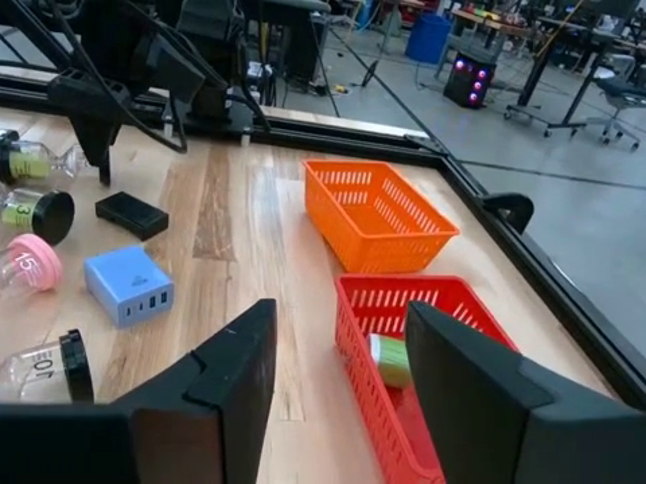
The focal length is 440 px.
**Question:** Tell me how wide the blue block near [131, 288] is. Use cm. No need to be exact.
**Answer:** 5 centimetres

